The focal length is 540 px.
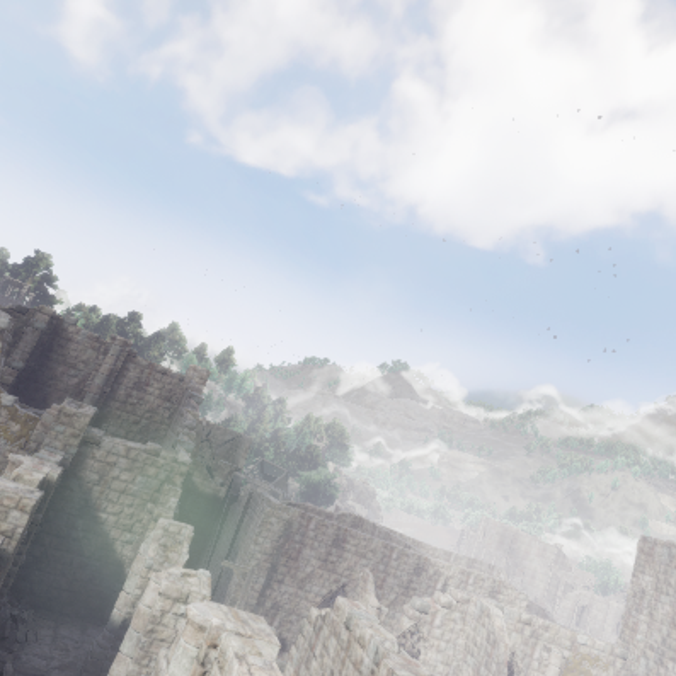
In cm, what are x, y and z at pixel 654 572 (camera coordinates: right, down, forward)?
(1685, 1262, 2938)

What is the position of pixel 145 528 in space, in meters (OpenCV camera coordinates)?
(-8.26, 8.21, 23.01)

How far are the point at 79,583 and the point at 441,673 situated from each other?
668 inches

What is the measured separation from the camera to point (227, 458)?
152ft

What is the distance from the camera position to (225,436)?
4637 cm

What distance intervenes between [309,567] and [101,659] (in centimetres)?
1245

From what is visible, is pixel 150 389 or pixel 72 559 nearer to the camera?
pixel 72 559

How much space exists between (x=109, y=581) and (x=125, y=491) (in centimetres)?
374

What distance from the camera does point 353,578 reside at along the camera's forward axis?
2879 centimetres

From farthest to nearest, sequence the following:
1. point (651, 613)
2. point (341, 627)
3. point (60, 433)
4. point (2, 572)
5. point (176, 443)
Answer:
point (651, 613) > point (176, 443) > point (60, 433) > point (341, 627) > point (2, 572)

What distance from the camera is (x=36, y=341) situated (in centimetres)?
2984

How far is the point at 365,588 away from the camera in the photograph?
82.1 feet

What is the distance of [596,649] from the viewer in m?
28.1

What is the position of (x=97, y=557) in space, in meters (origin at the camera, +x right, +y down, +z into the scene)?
(-10.13, 9.29, 22.56)

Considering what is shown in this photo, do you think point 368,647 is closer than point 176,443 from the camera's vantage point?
Yes

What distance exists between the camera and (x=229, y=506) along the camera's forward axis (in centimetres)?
3624

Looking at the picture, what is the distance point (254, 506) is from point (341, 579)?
20.6 ft

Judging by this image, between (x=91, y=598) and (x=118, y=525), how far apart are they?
305 centimetres

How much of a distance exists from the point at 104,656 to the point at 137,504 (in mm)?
6696

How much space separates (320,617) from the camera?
16792 mm

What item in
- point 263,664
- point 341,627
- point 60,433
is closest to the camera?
point 263,664

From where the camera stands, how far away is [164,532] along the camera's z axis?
63.3 ft
